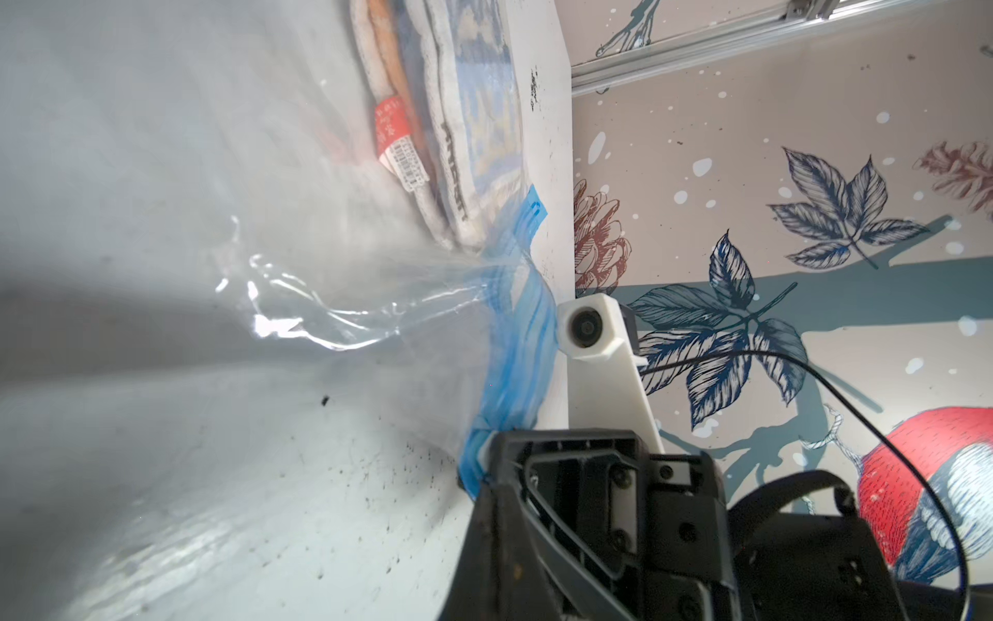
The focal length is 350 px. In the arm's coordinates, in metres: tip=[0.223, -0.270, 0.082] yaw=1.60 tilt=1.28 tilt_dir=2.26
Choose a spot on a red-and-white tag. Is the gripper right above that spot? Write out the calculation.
Red-and-white tag: pixel (394, 145)
Spot straight below the gripper: (307, 474)
Gap right in the image ≈ 0.027 m
Gap up in the image ≈ 0.127 m
Image right, in the arm's axes = (cos(yaw), sin(yaw)) = (cos(1.60), sin(1.60)) = (-0.029, 1.000)
Image up, in the arm's axes = (-sin(yaw), cos(yaw)) = (-1.000, -0.029)
Move = gap right × image right + gap up × image up = 0.027 × (-0.029, 1.000) + 0.127 × (-1.000, -0.029) = (-0.128, 0.023) m
New position = tip + move = (0.223, -0.270) + (-0.128, 0.023) = (0.095, -0.247) m
Distance to move = √((-0.128)² + 0.023²) = 0.130 m
Lined up (within 0.02 m)? 0.130 ≥ 0.02, so no
